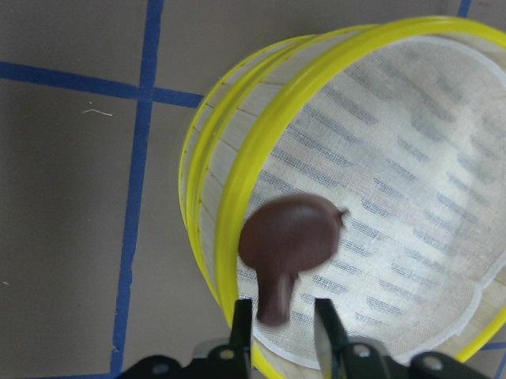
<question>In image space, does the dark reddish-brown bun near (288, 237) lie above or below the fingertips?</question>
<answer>The dark reddish-brown bun near (288, 237) appears above the fingertips in the shot.</answer>
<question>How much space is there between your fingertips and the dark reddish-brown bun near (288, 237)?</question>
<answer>It measures 0.037 m.</answer>
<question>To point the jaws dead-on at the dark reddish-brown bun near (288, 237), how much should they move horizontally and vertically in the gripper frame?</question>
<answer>It's 0.002 m to the right and 0.036 m up.</answer>
